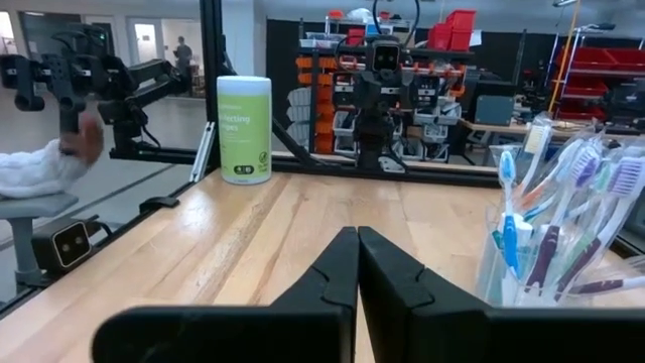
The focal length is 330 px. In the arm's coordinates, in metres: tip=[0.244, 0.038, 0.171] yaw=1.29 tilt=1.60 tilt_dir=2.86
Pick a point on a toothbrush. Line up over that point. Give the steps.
Toothbrush: at (626, 186)
Where the gripper would land: below the image
Offset right in the image ≈ 0.185 m
Offset up in the image ≈ 0.099 m
Image right, in the arm's axes = (cos(yaw), sin(yaw)) = (cos(1.29), sin(1.29)) = (0.277, 0.961)
Image up, in the arm's axes = (-sin(yaw), cos(yaw)) = (-0.961, 0.277)
Move = offset right × image right + offset up × image up = 0.185 × (0.277, 0.961) + 0.099 × (-0.961, 0.277) = (-0.044, 0.205) m
Goal = tip + move = (0.244, 0.038) + (-0.044, 0.205) = (0.200, 0.243) m
Length of the move = √((-0.044)² + 0.205²) = 0.210 m
Lined up to begin with (within 0.02 m)? 0.210 ≥ 0.02, so no
